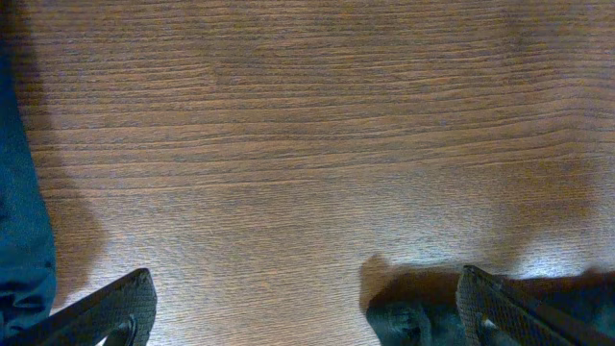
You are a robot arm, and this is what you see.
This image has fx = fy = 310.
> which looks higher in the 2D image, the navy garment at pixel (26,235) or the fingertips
the navy garment at pixel (26,235)
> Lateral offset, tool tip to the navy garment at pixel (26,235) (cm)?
left by 13.3cm
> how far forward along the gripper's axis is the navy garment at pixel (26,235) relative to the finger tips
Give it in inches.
1.9in
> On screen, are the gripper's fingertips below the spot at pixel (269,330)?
no
